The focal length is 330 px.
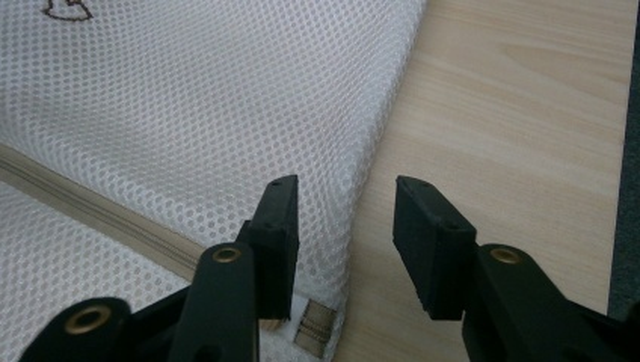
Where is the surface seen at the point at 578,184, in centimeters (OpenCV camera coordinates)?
(11.0, 0.1, 13.7)

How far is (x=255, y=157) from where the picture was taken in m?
0.15

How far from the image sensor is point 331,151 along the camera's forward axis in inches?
5.59

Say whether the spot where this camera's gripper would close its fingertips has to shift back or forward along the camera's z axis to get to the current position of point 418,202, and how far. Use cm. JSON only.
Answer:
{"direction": "back", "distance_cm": 3.0}

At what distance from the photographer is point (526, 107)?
0.15 m

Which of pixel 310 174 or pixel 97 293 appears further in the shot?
pixel 310 174

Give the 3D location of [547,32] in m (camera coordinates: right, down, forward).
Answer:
(0.118, -0.077, 0.168)

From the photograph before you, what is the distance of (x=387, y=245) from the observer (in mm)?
132

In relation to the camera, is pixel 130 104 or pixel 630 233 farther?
pixel 130 104

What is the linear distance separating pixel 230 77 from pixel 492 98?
0.13 metres

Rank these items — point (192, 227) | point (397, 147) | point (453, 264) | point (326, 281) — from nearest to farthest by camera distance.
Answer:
point (453, 264)
point (326, 281)
point (192, 227)
point (397, 147)

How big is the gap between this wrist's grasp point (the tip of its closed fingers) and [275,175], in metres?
0.04

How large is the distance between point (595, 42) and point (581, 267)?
0.381 ft

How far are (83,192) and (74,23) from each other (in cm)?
10.0

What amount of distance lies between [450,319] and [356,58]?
126 millimetres

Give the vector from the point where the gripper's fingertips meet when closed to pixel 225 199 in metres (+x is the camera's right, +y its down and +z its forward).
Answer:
(-0.046, -0.001, 0.019)

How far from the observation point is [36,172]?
149 mm

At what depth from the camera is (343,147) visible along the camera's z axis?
0.460 ft

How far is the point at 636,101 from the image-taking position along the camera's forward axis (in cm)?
14.9

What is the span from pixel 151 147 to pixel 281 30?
8.9 centimetres

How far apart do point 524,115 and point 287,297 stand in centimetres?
14.0

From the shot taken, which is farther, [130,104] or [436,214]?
[130,104]

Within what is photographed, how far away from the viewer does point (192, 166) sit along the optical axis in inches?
5.72

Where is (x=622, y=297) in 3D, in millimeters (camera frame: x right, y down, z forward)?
(111, 43, 119)

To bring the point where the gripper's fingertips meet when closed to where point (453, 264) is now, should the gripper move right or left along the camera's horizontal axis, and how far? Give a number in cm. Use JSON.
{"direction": "right", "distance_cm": 2.1}

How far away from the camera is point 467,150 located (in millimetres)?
146

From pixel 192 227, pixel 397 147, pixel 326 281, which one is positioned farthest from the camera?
pixel 397 147
